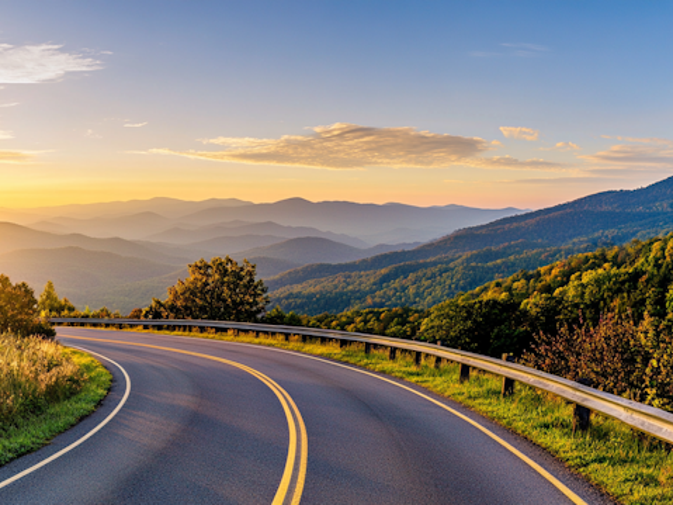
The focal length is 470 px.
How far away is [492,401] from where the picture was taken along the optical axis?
10.7 metres

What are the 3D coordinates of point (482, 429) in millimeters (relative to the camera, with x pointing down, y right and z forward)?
(3176, 2606, 8595)

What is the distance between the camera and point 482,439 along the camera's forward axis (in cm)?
798

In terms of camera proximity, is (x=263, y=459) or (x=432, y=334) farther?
(x=432, y=334)

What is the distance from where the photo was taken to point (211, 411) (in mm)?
9532

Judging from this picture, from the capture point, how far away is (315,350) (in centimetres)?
1998

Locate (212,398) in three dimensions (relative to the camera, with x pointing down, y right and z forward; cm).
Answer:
(333, -282, 1071)

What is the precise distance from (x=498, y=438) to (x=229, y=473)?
14.9 ft

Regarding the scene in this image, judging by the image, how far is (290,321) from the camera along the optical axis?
3832 cm

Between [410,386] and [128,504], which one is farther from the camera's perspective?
[410,386]

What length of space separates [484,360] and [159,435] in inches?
311

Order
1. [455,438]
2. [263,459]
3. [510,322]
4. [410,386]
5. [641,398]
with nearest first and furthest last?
1. [263,459]
2. [455,438]
3. [641,398]
4. [410,386]
5. [510,322]

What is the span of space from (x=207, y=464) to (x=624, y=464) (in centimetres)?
587

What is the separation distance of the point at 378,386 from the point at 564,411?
180 inches

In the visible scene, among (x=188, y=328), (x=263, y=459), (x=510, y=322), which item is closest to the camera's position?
(x=263, y=459)

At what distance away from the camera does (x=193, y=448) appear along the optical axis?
720cm

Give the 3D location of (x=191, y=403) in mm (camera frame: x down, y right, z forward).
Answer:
(3303, -3182, 10299)

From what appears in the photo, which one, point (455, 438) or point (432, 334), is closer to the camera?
point (455, 438)

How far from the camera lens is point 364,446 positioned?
7440mm

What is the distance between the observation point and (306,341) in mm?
23569

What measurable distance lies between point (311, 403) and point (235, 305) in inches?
1481

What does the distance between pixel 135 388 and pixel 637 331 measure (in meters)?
12.5

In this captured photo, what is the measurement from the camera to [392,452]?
720cm
